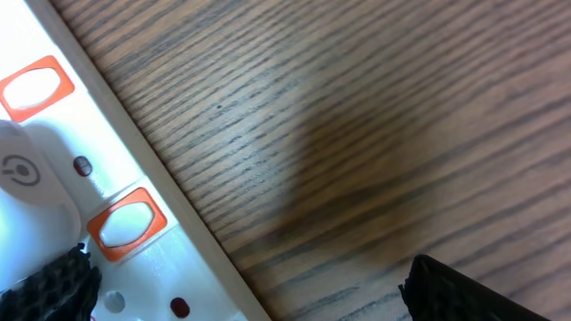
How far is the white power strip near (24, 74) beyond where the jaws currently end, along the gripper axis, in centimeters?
3.1cm
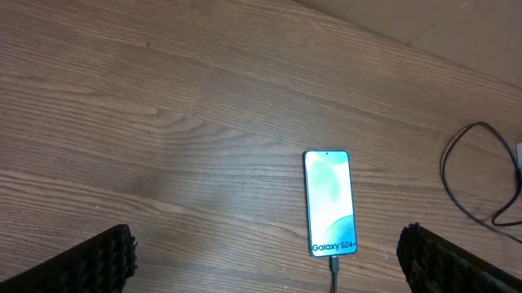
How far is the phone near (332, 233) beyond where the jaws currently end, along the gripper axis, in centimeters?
22.7cm
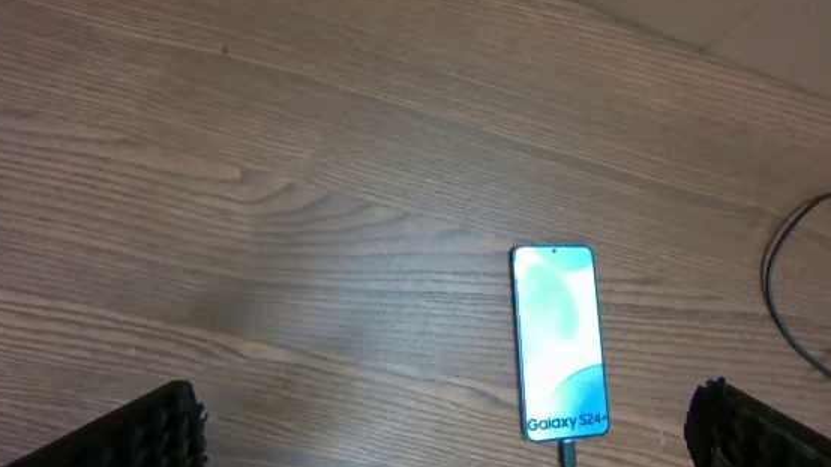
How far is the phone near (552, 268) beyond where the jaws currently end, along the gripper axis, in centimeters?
28.9cm
